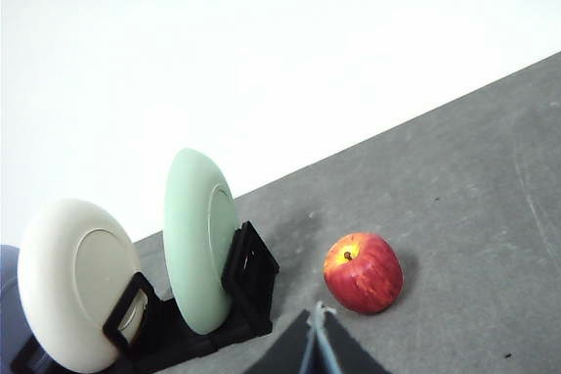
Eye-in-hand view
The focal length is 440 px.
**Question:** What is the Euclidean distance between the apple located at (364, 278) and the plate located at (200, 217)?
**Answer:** 6.3 inches

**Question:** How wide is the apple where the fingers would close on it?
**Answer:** 3.0 inches

